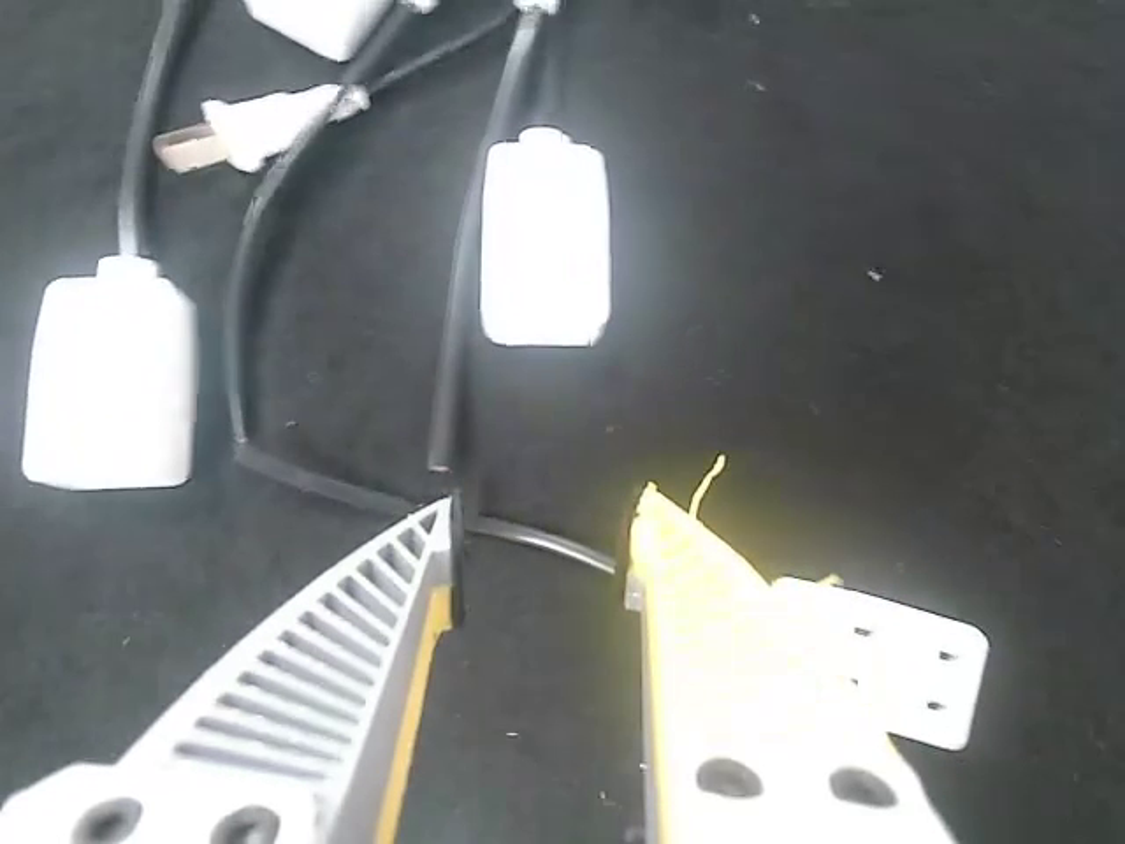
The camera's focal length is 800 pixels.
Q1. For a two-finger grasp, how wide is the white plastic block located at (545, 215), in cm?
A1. Roughly 3.4 centimetres.

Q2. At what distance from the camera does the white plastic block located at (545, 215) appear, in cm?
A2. Approximately 21.0 centimetres.

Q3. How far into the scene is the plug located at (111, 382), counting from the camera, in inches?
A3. Looks like 7.6 inches.

